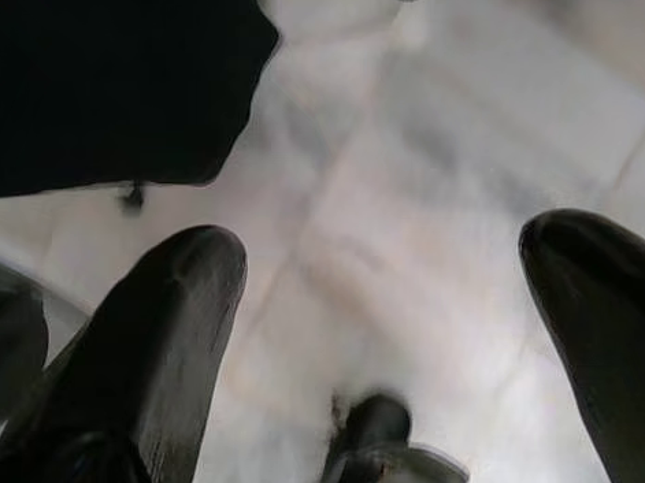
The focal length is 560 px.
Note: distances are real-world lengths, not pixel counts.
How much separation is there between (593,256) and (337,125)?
23.12 inches

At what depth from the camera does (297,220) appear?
25.68 inches

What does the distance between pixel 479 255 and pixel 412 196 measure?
3.92 inches

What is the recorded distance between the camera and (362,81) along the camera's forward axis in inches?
25.56

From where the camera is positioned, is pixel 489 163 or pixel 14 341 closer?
pixel 14 341

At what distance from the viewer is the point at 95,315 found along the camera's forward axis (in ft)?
0.228

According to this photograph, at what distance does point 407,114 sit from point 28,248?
20.18 inches

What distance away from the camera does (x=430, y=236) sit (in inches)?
24.71

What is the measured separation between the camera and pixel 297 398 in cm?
63.9

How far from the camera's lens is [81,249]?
0.698 metres

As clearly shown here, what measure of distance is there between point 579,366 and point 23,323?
366 millimetres

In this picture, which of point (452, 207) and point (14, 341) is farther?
point (452, 207)

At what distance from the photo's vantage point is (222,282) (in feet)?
0.298

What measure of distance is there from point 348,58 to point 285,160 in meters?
0.143

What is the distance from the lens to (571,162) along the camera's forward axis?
24.05 inches

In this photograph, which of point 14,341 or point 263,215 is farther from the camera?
point 263,215

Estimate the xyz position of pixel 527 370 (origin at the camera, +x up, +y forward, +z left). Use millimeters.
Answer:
(-140, 604, -223)

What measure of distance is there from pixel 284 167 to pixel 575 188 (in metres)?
0.330

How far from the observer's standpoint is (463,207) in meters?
0.624

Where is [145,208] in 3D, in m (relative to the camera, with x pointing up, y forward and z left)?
(0.041, 0.685, 0.220)

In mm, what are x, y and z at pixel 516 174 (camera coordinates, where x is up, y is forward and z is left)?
(75, 618, -218)
